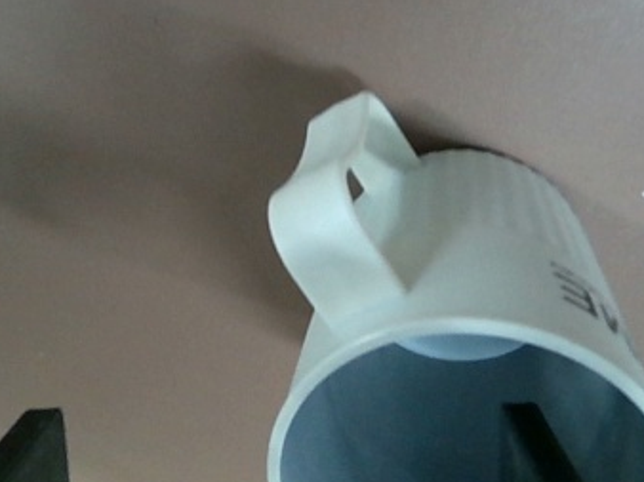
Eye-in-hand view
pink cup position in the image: Pink cup not visible
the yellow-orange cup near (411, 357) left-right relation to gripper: No yellow-orange cup in view
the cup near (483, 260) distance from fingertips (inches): 2
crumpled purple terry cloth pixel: No crumpled purple terry cloth visible
